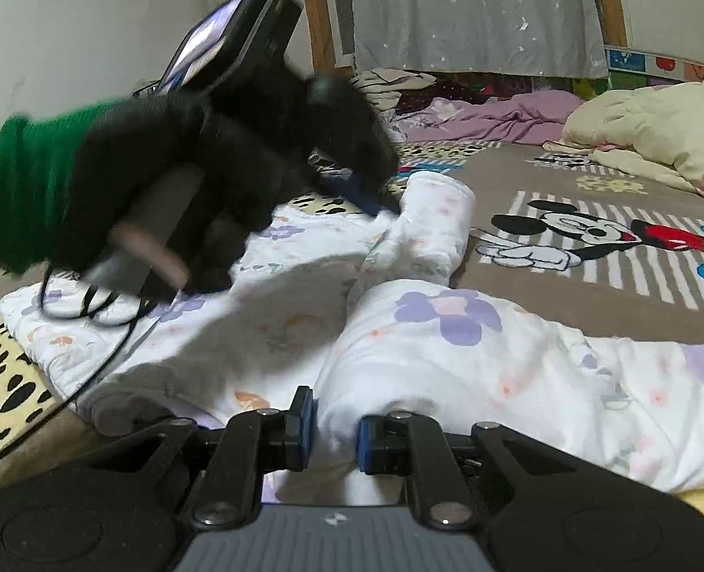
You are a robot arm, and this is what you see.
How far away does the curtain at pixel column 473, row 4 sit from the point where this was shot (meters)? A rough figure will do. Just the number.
1.32
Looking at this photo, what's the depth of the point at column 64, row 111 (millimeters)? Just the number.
1409
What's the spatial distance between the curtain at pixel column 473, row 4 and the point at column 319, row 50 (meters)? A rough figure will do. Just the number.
0.87
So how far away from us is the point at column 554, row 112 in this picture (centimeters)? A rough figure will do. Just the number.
112
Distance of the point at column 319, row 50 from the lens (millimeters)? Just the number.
1861
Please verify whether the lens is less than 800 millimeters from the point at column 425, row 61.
No.
